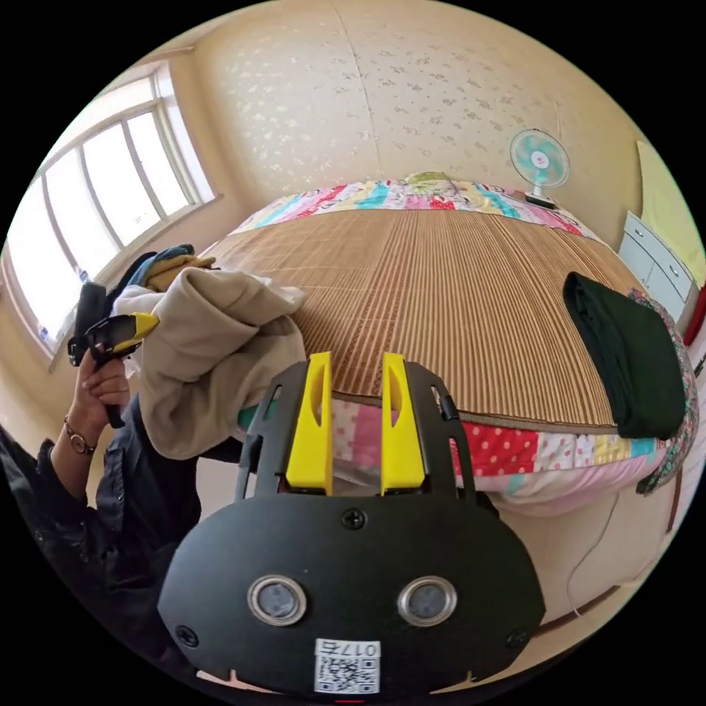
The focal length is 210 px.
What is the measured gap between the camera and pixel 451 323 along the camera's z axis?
0.29 meters

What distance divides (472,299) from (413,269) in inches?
5.65

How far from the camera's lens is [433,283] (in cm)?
35.8

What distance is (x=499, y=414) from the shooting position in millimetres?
196

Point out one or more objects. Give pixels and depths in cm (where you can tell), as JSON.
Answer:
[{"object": "folded black garment", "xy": [625, 360]}, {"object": "bamboo mat", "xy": [456, 294], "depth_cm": 33.1}, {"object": "window", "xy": [95, 198]}, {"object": "fan", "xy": [539, 158]}]

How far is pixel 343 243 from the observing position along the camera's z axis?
551mm

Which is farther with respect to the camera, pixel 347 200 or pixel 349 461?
pixel 347 200

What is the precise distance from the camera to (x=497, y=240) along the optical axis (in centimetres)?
44.6

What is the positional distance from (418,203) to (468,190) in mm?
522

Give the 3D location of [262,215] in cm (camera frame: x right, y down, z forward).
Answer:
(-66.0, -105.0, 118.8)

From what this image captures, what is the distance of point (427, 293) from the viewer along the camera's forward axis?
0.34m

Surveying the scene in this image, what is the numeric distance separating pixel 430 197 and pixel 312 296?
3.055 ft

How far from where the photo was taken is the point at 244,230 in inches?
40.08

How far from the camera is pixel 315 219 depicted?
0.79 metres

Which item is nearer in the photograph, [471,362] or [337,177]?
[471,362]

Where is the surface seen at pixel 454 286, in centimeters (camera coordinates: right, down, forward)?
(18.8, -13.9, 34.5)

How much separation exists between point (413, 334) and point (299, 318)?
0.651 feet

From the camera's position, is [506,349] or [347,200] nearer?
[506,349]
